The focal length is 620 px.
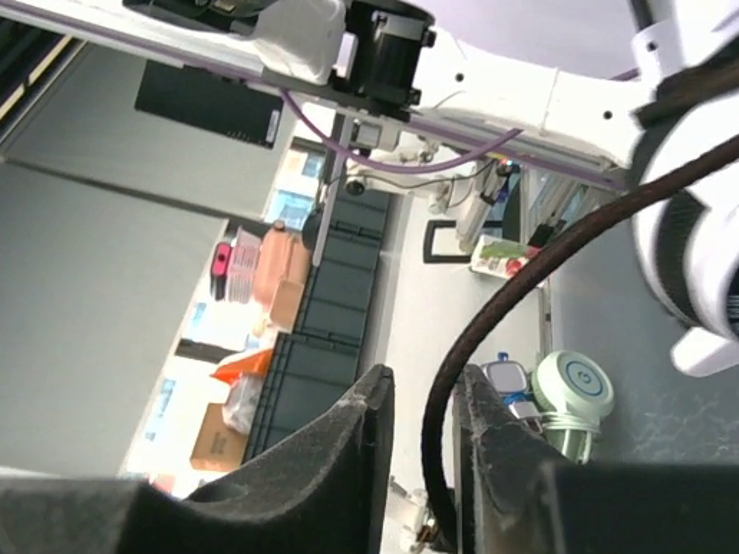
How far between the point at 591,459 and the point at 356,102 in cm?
50.9

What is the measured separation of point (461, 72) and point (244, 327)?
96.03 inches

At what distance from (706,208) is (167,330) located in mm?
2823

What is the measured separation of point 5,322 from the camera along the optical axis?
271.6 cm

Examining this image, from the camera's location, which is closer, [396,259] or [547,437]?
[547,437]

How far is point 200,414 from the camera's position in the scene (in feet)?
8.506

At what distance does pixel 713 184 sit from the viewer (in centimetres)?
13.1

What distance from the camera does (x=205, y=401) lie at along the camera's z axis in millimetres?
2625

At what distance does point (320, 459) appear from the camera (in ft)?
0.283

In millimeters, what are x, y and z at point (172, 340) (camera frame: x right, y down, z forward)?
(-822, 275, 2768)

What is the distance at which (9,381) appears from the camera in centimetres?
258.1

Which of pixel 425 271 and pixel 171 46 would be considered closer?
pixel 171 46

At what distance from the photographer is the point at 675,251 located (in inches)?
5.85

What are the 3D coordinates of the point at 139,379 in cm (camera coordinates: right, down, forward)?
(-91.9, 42.0, 265.0)

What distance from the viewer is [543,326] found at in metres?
1.023

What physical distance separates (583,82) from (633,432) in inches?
15.38

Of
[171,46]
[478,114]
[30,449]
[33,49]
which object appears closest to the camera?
[478,114]

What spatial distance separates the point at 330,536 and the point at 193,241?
3108 millimetres

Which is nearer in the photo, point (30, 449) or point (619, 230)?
point (619, 230)

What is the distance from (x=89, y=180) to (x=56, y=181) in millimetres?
140

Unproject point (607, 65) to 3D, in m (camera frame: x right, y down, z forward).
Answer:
(0.299, -0.266, 0.755)

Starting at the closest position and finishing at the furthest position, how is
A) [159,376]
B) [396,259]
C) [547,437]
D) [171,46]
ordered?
[547,437]
[171,46]
[159,376]
[396,259]

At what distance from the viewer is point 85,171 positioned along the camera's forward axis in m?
3.205
